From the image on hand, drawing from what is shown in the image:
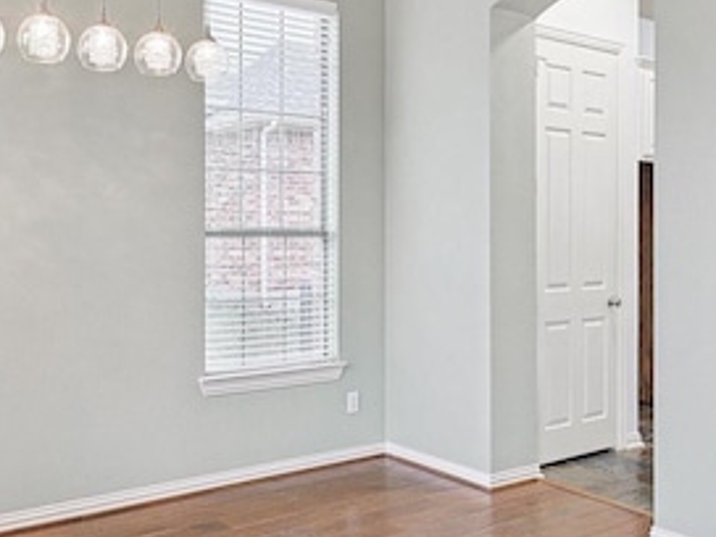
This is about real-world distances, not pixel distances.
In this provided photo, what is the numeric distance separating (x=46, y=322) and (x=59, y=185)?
2.04 feet

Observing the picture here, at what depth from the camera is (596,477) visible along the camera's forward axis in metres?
4.91

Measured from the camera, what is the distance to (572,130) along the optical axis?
16.8 feet

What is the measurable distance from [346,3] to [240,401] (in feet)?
7.54

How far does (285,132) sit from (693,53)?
1.98 metres

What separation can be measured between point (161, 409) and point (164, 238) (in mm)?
848

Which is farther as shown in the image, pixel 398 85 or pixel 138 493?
pixel 398 85

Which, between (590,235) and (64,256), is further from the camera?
(590,235)

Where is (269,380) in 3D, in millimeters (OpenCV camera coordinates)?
(-486, 596, 4522)

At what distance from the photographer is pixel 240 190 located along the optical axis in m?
4.38

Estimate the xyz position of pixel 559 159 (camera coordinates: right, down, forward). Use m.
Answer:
(1.12, -0.63, 5.05)

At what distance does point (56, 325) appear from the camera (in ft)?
12.1

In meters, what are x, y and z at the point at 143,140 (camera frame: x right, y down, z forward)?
(-1.04, -0.62, 3.94)

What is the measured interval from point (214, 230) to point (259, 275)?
374 millimetres

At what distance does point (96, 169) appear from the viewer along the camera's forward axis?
3781 mm

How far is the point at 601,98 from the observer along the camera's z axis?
210 inches

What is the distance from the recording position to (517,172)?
464 centimetres

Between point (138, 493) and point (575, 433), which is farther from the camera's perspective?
point (575, 433)

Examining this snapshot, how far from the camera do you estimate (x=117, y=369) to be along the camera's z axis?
3.92m

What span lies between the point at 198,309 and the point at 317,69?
1.52 meters

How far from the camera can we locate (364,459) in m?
5.02
